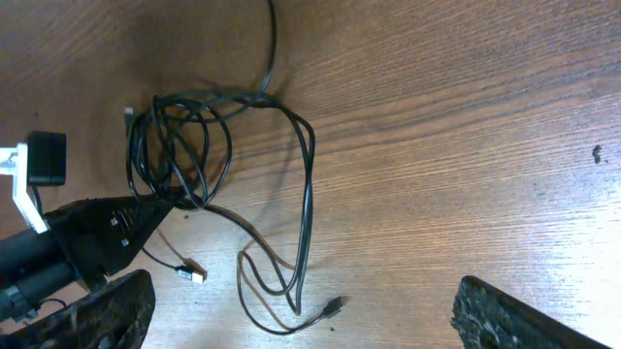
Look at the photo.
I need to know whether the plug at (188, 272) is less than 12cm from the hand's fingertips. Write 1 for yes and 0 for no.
0
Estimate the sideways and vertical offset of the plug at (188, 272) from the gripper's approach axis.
left 13.7cm, down 18.1cm
